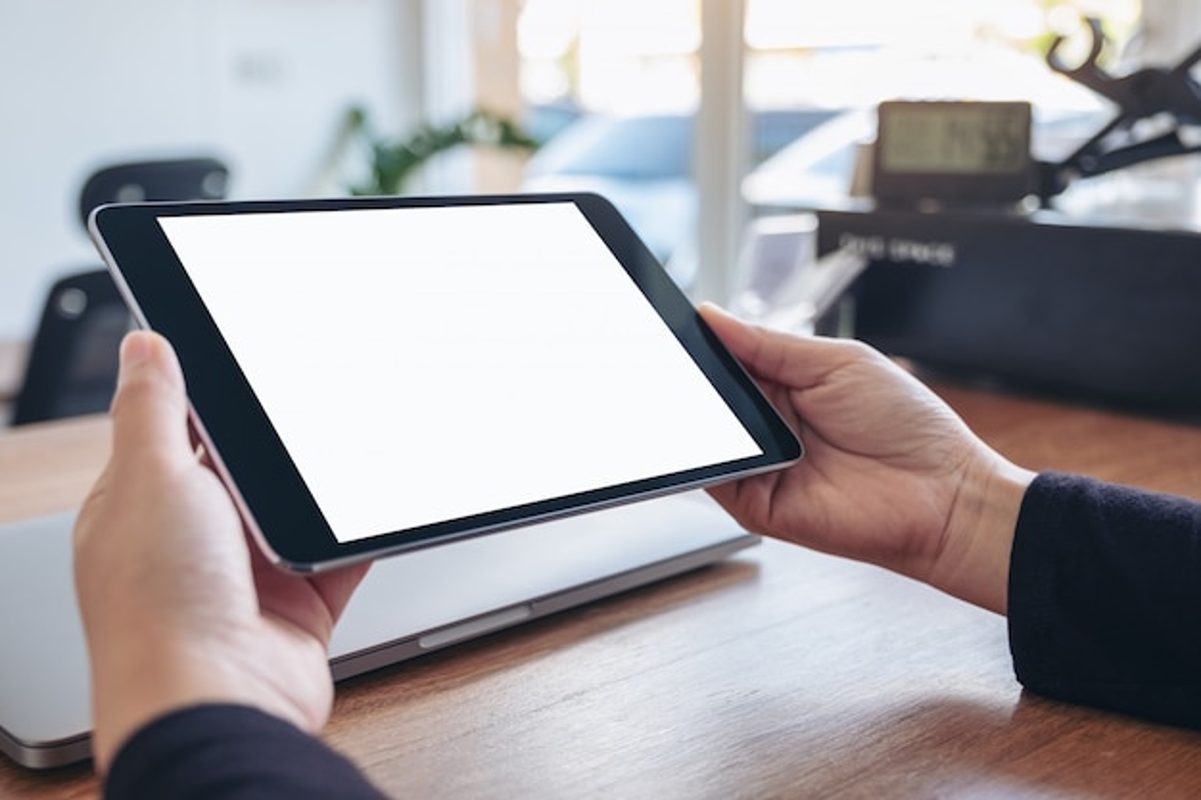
- Guess how far the tablet at (430, 367) is from the lens.
- 55.3 centimetres
- how long is the thing, the tablet at (430, 367)
- 18.5 centimetres
